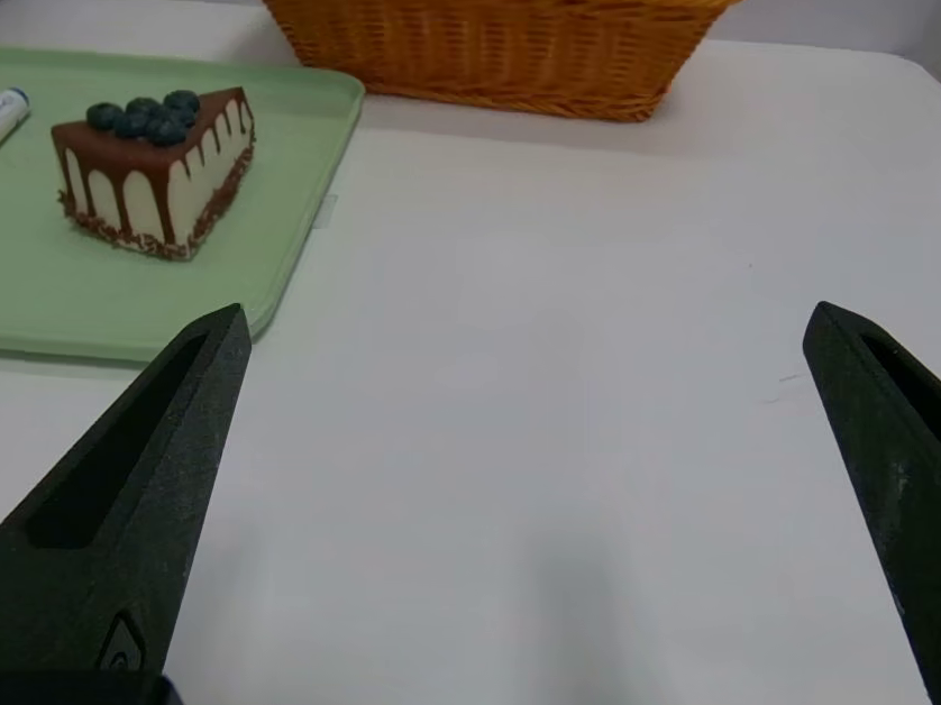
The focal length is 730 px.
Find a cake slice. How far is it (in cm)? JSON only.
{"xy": [154, 172], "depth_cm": 28.9}
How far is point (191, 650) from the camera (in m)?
0.191
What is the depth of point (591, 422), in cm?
26.0
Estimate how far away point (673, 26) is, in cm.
38.4
